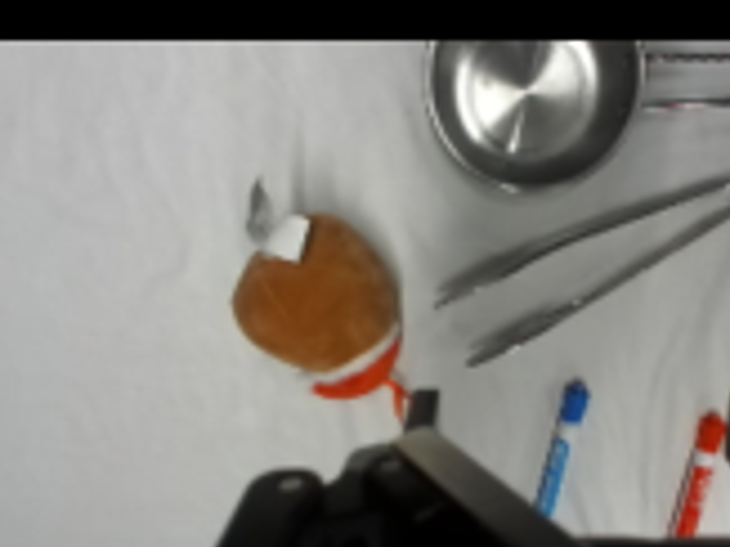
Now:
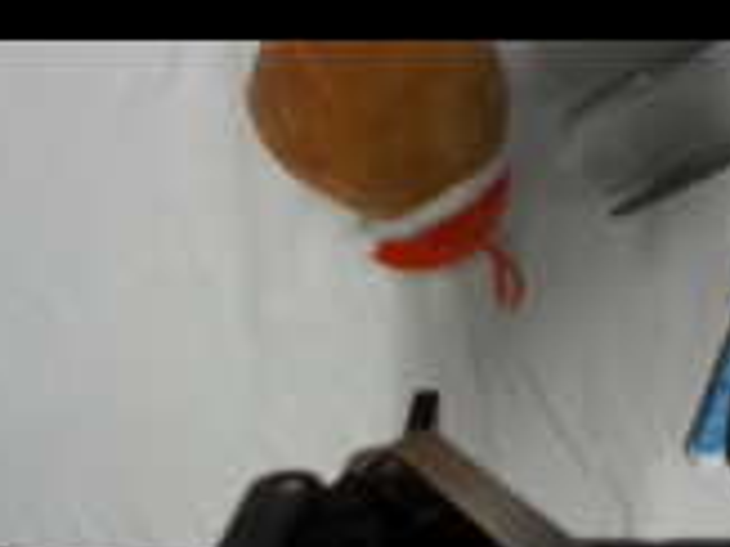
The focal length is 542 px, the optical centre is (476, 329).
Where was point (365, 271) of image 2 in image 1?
[304, 398]
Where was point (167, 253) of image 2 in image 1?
[168, 381]
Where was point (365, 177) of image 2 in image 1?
[303, 355]
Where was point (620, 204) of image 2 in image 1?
[474, 355]
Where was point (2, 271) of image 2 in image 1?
[44, 393]
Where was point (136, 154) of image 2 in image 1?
[151, 317]
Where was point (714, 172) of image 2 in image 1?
[533, 335]
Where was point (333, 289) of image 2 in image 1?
[285, 406]
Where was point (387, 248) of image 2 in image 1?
[319, 387]
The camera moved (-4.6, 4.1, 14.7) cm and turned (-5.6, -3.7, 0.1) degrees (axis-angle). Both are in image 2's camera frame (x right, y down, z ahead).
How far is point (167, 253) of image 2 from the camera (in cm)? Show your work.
Match in image 1: (168, 381)
Lens distortion: small
Without the rotation = (168, 381) rotated by (5.6, 3.7, -0.1) degrees = (214, 327)
Disparity in y = 327 − 253 = 74 px
Pixels from centre = 327 − 329 = -2 px
Depth = (focal length × move down − pixels from centre × move ahead) ÷ disparity = (542 × 4.1 − (-2) × 14.7) ÷ 74 = (2222.2 − (-29.4)) ÷ 74 = 2251.6 ÷ 74 = 30.4 cm
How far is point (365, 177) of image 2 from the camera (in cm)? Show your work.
Match in image 1: (303, 355)
Lens distortion: small
Without the rotation = (303, 355) rotated by (5.6, 3.7, -0.1) degrees = (341, 302)
Disparity in y = 302 − 177 = 125 px
Pixels from centre = 302 − 329 = -27 px
Depth = (focal length × move down − pixels from centre × move ahead) ÷ disparity = (542 × 4.1 − (-27) × 14.7) ÷ 125 = (2222.2 − (-396.9)) ÷ 125 = 2619.1 ÷ 125 = 21.0 cm
